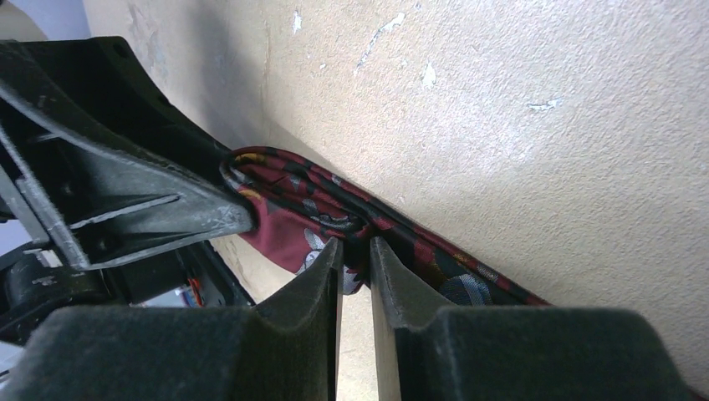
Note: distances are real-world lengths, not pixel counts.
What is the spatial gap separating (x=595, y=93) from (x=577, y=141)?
0.012 meters

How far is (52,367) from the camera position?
31 mm

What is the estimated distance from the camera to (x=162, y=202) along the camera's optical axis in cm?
16.3

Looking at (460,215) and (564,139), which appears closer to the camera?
(564,139)

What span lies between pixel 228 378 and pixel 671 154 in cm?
9.4

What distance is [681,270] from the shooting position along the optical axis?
0.268 ft

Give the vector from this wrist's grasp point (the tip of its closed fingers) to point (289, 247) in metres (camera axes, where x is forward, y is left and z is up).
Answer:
(0.013, 0.031, -0.003)

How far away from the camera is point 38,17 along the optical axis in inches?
16.21

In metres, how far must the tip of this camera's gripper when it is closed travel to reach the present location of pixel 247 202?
0.056

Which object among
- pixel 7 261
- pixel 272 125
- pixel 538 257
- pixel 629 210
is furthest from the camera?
pixel 7 261

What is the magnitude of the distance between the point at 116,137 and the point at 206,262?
0.671ft

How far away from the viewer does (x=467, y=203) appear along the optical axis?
0.388ft

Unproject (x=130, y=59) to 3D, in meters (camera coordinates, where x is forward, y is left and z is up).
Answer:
(0.195, 0.126, 0.080)

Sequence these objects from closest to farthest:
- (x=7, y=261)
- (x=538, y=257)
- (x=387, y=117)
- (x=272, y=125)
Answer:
(x=538, y=257) → (x=387, y=117) → (x=272, y=125) → (x=7, y=261)

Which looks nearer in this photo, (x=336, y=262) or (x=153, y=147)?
(x=336, y=262)

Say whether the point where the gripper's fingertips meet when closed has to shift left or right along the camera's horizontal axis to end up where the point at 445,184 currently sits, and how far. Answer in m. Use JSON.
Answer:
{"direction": "right", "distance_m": 0.030}

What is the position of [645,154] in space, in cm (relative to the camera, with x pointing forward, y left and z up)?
(8.0, -6.3, 1.2)

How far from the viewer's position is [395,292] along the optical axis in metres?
0.087

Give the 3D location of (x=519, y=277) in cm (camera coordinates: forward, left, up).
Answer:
(11.3, -4.9, -2.2)

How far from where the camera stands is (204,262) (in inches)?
13.38

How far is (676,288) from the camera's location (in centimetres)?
8.3

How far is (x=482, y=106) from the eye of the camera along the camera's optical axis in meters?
0.104

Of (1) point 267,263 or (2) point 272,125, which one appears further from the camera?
(1) point 267,263

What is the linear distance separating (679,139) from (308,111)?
131 millimetres

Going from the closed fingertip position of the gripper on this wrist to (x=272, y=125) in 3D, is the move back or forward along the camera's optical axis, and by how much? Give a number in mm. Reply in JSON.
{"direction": "forward", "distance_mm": 41}

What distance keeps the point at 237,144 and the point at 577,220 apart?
195 millimetres

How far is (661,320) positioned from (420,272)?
0.069m
